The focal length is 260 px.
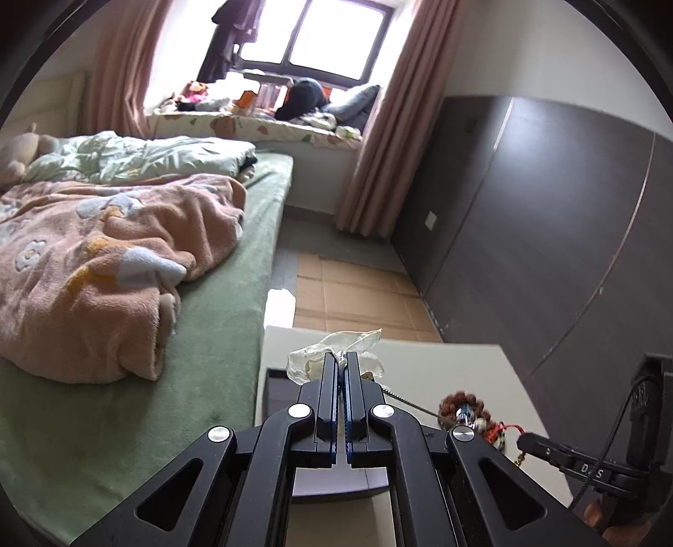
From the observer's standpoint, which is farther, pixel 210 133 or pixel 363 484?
pixel 210 133

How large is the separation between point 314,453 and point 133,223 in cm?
41.3

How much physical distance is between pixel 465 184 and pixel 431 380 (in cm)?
113.0

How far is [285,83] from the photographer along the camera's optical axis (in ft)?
4.189

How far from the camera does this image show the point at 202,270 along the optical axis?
36.5cm

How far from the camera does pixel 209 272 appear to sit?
0.387 meters

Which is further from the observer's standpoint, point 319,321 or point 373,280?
point 373,280

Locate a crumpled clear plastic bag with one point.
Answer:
[336, 346]

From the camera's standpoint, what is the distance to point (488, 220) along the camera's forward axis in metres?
0.951

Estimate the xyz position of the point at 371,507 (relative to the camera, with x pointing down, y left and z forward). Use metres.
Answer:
(0.205, -0.031, 0.183)

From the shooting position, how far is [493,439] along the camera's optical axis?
0.819 ft

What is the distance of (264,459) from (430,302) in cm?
135.4

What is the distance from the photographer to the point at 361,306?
120.1 centimetres

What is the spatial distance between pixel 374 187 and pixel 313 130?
551 millimetres

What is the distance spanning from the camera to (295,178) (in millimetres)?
1599

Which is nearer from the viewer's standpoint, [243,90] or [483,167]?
[483,167]

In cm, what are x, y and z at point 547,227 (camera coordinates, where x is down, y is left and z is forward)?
(-22.2, -70.7, 64.9)

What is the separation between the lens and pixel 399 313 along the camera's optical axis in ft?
4.044
